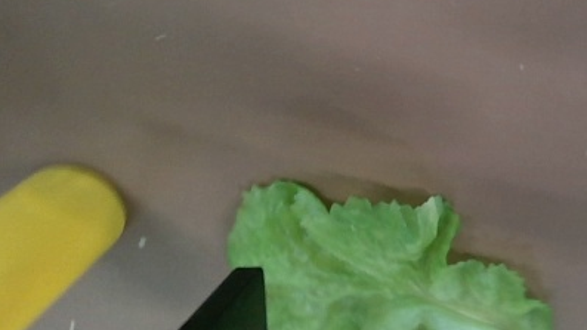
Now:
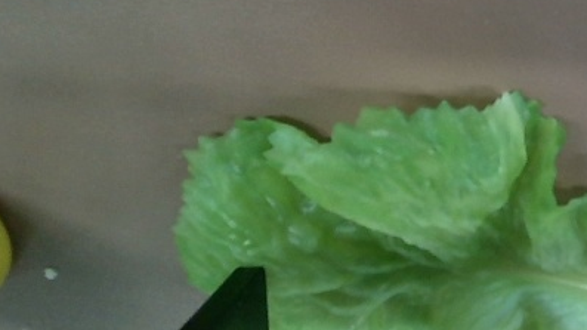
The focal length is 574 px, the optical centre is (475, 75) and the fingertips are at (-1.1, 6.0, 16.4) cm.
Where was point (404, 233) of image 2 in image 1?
[359, 264]
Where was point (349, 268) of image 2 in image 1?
[323, 275]
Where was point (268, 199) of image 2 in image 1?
[286, 229]
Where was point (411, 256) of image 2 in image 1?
[361, 275]
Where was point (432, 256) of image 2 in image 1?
[373, 278]
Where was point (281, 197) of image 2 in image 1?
[293, 229]
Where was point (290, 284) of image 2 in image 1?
[286, 278]
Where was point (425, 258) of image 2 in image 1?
[368, 278]
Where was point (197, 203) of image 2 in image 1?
[244, 223]
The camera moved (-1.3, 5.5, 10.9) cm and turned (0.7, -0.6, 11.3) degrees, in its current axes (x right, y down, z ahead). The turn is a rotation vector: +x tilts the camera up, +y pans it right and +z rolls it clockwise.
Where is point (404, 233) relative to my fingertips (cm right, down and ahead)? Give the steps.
In image 1: (359, 264)
Lens distortion: small
Corrected for the turn = (359, 264) rotated by (-0.7, 0.6, -11.3) degrees = (405, 290)
Disparity in y = 290 - 233 = 57 px
Pixels from centre = 290 - 75 = 215 px
Depth = (focal length * move down - pixels from centre * move ahead) / disparity = (574 * 5.5 - 215 * 10.9) / 57 = (3157 - 2343.5) / 57 = 813.5 / 57 = 14.3 cm
Right of the camera = (x - centre x) * depth / focal length = (404 - 475) * 14.3 / 574 = -1.8 cm
Down from the camera = (y - centre y) * depth / focal length = (233 - 75) * 14.3 / 574 = 3.9 cm
Offset = (right, down, depth) - fingertips = (-1.8, 3.9, 14.3) - (-1.1, 6.0, 16.4) = (-0.7, -2.1, -2.1) cm
Would closing now pinch that exact spot? no
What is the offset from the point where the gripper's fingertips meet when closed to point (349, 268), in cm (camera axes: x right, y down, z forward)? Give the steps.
In image 1: (323, 275)
Lens distortion: small
Corrected for the turn = (323, 275) rotated by (-0.7, 0.6, -11.3) degrees = (372, 308)
Disparity in y = 308 - 268 = 40 px
Pixels from centre = 308 - 75 = 233 px
Depth = (focal length * move down - pixels from centre * move ahead) / disparity = (574 * 5.5 - 233 * 10.9) / 40 = (3157 - 2539.7) / 40 = 617.3 / 40 = 15.4 cm
Right of the camera = (x - centre x) * depth / focal length = (349 - 475) * 15.4 / 574 = -3.4 cm
Down from the camera = (y - centre y) * depth / focal length = (268 - 75) * 15.4 / 574 = 5.2 cm
Offset = (right, down, depth) - fingertips = (-3.4, 5.2, 15.4) - (-1.1, 6.0, 16.4) = (-2.3, -0.8, -1.0) cm
Would closing now pinch that exact spot? maybe
